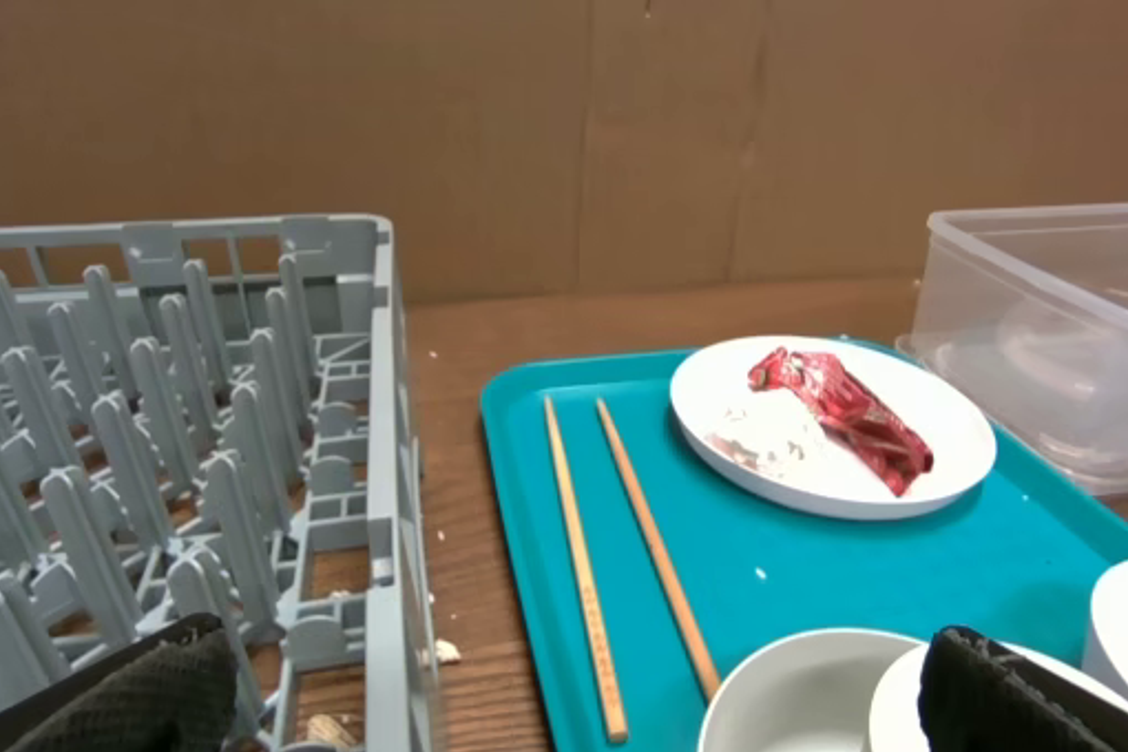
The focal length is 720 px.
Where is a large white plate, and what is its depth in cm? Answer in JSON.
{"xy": [852, 496], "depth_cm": 38.3}
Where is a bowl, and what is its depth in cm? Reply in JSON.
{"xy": [788, 711], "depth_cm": 24.6}
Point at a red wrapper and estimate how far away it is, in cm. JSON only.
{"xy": [852, 412], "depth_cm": 43.4}
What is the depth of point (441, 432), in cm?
44.2
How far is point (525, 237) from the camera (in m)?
0.597
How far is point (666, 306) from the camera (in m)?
0.618
